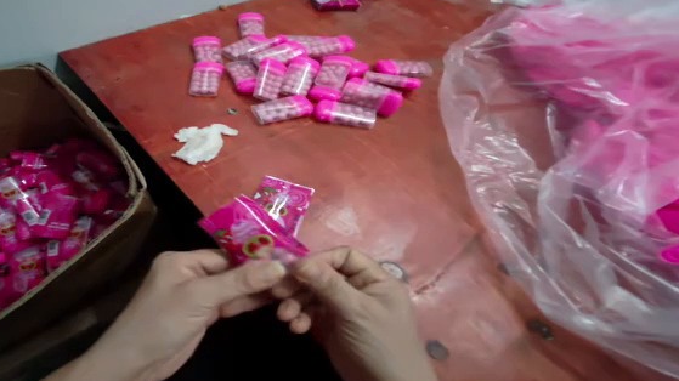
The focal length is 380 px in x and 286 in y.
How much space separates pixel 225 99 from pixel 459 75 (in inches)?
12.23

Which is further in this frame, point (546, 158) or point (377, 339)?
point (546, 158)

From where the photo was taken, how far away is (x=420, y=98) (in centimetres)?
51.7

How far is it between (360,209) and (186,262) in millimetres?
198

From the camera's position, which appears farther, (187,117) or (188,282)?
(187,117)

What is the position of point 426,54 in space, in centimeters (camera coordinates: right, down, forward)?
(12.9, -27.1, 58.0)

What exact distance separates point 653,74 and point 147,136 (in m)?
0.569

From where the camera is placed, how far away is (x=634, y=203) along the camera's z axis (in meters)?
0.411

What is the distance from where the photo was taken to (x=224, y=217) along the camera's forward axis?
25.1cm

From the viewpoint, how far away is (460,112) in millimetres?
489

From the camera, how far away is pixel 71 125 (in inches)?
20.83

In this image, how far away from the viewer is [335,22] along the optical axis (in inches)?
22.80

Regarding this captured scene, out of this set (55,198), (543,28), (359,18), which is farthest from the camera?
(359,18)

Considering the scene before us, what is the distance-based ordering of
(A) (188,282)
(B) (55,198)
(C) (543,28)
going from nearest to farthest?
(A) (188,282), (B) (55,198), (C) (543,28)

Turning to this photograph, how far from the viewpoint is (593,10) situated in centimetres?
55.1

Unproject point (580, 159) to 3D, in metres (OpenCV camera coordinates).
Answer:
(0.233, -0.048, 0.458)

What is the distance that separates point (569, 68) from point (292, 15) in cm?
38.6

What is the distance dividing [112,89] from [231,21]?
0.804 ft

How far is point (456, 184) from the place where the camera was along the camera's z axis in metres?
0.455

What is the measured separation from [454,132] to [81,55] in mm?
497

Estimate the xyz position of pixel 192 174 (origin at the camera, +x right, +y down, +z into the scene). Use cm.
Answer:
(-15.0, -1.8, 37.0)

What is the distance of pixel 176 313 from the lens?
8.85 inches
